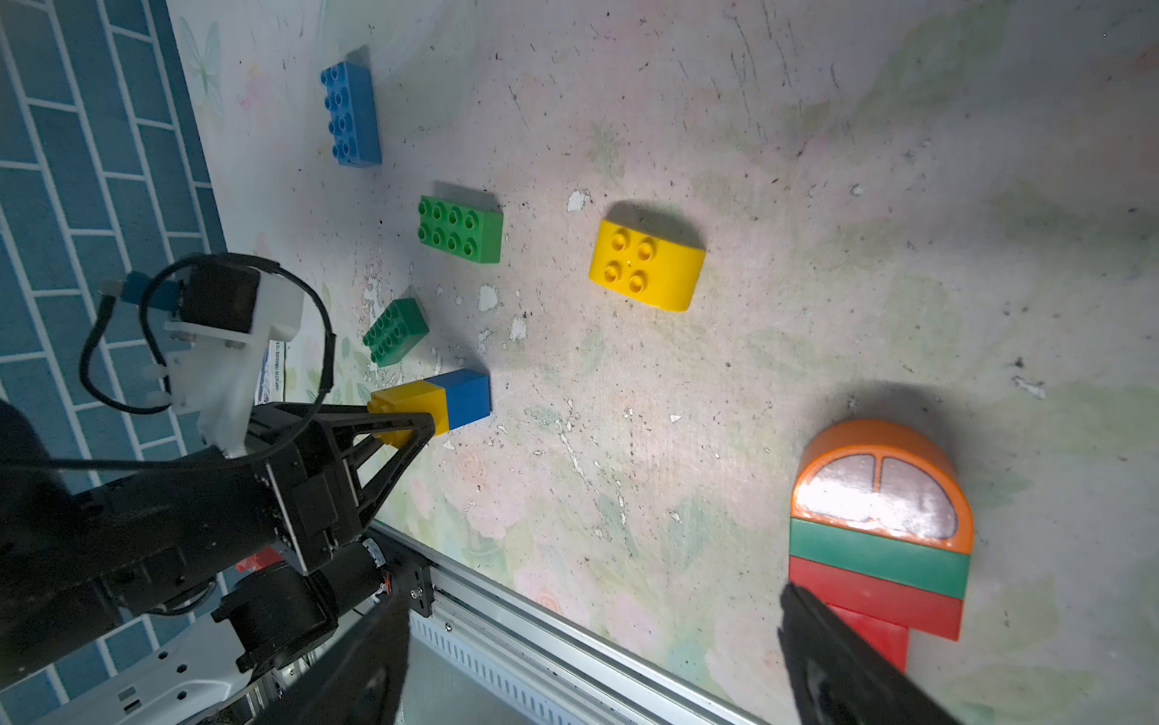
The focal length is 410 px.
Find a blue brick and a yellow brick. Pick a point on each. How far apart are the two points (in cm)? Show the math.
Blue brick: at (348, 86), depth ≈ 31.6 cm
Yellow brick: at (646, 267), depth ≈ 21.6 cm
Difference across the image ≈ 26.6 cm
Depth difference = 31.6 - 21.6 = 10.0 cm
Distance = √(difference across the image² + depth difference²) = √(26.6² + 10.0²) = 28.4 cm
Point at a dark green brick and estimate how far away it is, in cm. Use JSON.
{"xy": [400, 328], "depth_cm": 34.3}
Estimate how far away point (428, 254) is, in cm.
33.6
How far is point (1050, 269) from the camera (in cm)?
15.1
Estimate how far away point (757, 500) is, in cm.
23.1
